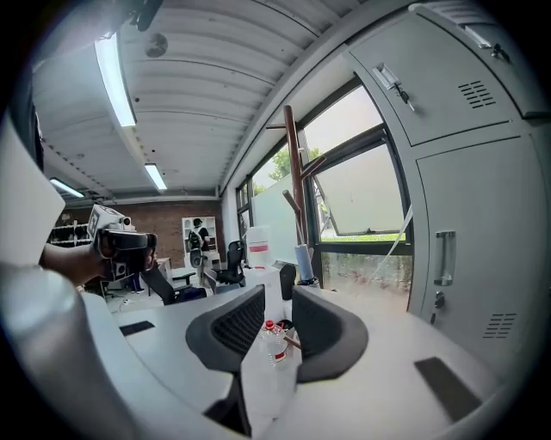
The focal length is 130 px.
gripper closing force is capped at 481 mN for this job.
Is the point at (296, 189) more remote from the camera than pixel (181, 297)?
no
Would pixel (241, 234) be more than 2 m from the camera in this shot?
yes
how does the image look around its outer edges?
the edges are curved and fade to black, like a fisheye lens view.
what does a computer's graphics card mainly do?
it handles the calculations needed to draw images and video on the screen.
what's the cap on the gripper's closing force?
it's capped at 481 mN.
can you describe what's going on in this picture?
it's a wide view of a workspace with a dark two-fingered gripper over a pale surface, a small bottle with a red cap near its tips, grey lockers and windows on the right, and a person standing in the background.
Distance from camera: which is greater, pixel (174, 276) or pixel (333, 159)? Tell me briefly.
I think pixel (174, 276).
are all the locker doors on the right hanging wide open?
no, the locker doors on the right are closed.
